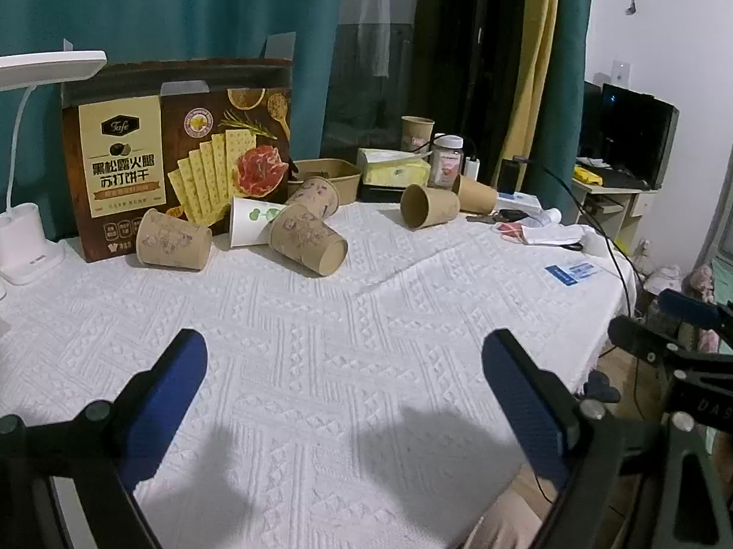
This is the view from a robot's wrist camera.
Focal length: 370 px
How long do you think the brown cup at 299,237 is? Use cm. Taking its longest dimension, the brown cup at 299,237 measures about 10.1cm.
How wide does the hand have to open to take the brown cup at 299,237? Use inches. Side to side, the width of the brown cup at 299,237 is about 2.4in.
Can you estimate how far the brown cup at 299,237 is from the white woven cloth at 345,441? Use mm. As the crow flies, the white woven cloth at 345,441 to the brown cup at 299,237 is 255mm.
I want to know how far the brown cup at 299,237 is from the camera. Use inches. In this image, the depth of the brown cup at 299,237 is roughly 17.5in.
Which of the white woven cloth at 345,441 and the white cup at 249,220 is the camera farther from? Out of the white woven cloth at 345,441 and the white cup at 249,220, the one further from the camera is the white cup.
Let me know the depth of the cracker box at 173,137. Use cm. From the lens, the cracker box at 173,137 is about 43.1cm away.
